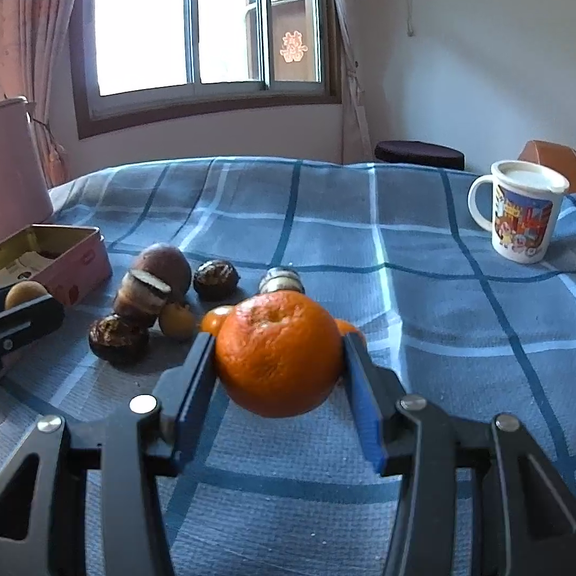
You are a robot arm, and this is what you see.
Tell me how wide the large round orange seen at (278, 348) is. I need it in centimeters.
4.2 cm.

Need depth of the small brown oval fruit seen at (28, 290) from the camera. I need it in centimeters.
13.0 cm.

please estimate depth for the large round orange seen at (278, 348)
I need it in centimeters.
9.8 cm.

I'm wondering how far the large round orange seen at (278, 348) is from the printed mug seen at (526, 190). I need it in centimeters.
31.1 cm.

